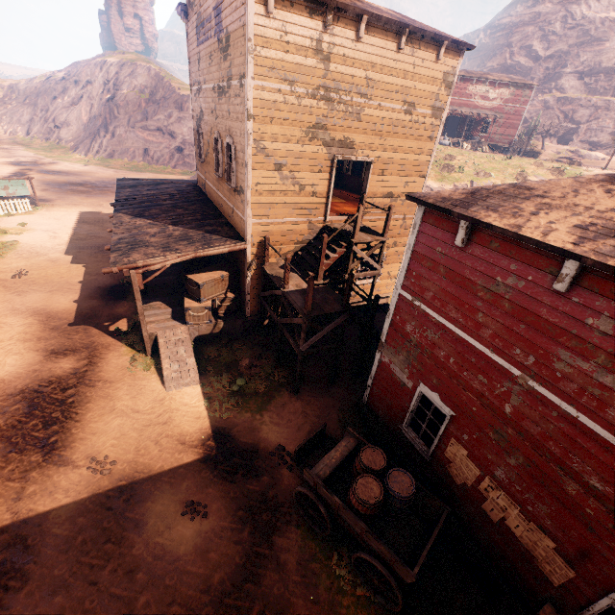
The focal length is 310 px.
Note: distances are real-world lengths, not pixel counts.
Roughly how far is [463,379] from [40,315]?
630 inches

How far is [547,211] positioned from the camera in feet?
15.8

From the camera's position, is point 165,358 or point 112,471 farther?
point 165,358

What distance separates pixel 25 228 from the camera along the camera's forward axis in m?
20.8

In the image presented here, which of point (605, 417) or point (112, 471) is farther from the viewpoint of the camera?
point (112, 471)

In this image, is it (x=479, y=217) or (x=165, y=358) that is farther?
(x=165, y=358)

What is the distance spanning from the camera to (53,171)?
3584 cm

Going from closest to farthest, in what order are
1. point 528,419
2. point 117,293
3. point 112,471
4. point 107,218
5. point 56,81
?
point 528,419
point 112,471
point 117,293
point 107,218
point 56,81

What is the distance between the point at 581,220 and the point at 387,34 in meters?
9.20

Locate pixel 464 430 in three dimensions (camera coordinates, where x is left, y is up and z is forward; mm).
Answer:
(-3217, -2509, 6297)

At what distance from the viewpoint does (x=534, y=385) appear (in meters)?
4.94

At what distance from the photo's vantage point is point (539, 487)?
16.8ft

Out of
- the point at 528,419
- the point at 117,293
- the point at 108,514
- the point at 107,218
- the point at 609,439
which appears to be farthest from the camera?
the point at 107,218

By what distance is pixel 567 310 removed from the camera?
14.4 ft

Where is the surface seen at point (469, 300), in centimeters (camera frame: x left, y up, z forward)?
(-303, 13, 576)

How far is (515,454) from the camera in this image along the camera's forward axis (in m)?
5.41

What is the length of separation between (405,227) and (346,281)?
6.90 m

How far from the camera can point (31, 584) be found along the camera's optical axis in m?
5.98

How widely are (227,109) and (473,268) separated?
33.2ft

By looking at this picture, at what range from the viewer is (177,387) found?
34.4 feet

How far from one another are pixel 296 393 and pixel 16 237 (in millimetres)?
21143

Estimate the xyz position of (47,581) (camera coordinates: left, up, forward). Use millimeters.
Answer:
(5111, -5395, 6047)

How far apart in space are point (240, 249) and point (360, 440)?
7.51 metres
